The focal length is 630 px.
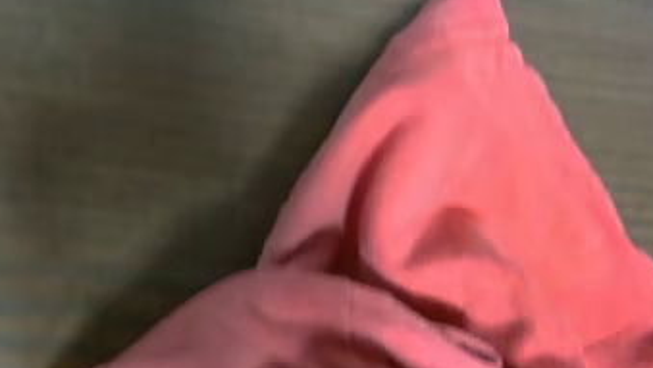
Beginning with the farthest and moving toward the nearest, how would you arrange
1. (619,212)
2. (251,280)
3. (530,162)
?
(619,212) > (530,162) > (251,280)

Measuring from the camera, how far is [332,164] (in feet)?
0.626

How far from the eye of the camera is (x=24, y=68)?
0.589ft

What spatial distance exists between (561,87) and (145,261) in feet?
0.553

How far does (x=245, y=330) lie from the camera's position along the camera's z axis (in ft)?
0.518

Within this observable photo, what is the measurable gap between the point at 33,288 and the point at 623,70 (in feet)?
0.763

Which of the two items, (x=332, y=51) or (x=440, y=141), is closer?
(x=440, y=141)

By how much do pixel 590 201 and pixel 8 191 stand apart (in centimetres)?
19.5

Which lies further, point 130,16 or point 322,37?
point 322,37

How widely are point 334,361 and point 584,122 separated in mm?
148

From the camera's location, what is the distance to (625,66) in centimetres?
26.8

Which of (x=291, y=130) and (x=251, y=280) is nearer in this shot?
(x=251, y=280)

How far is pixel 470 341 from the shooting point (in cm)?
17.2

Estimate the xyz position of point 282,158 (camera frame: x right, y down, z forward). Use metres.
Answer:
(-0.015, -0.008, 0.206)

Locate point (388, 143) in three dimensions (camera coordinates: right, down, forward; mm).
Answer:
(17, -12, 193)

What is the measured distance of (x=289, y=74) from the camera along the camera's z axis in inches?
8.38

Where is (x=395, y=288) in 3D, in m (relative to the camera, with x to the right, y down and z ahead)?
(0.019, 0.029, 0.181)

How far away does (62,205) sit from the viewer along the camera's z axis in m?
0.177

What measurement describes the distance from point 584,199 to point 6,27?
0.201 metres

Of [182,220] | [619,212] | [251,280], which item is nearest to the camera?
[251,280]

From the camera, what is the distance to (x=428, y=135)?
19.4cm

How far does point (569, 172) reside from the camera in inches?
9.19
